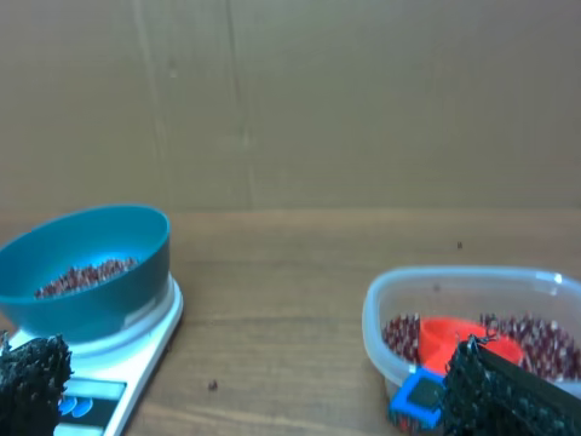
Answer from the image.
Which way should I jog the tool to line it up with the blue bowl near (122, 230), left or right? Left.
I need to know whether the orange scoop is less than 0.12 m from the hand's fingertips. (Y/N) N.
Tell me whether the jaws would still fall short of the blue bowl once pushed 0.66 m along their axis. (Y/N) N.
